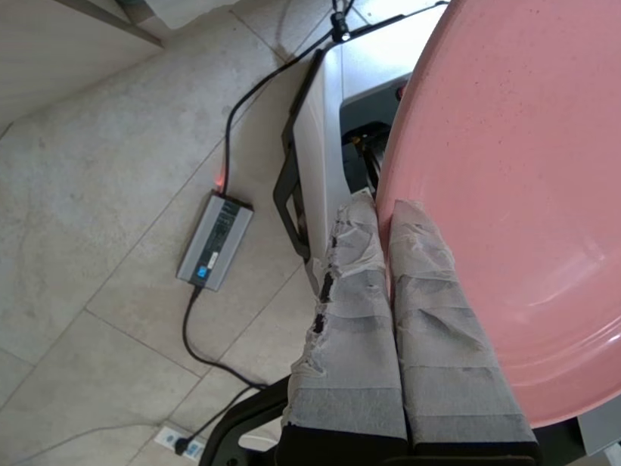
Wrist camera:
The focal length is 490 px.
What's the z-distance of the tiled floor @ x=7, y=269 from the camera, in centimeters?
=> 108.9 centimeters
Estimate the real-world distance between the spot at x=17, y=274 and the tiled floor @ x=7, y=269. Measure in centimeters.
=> 2.2 centimeters
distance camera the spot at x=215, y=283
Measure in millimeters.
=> 1129 millimeters
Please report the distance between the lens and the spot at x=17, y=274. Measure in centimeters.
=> 109.6 centimeters
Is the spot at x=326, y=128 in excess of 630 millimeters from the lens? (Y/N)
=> Y
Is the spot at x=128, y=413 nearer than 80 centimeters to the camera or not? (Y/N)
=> N
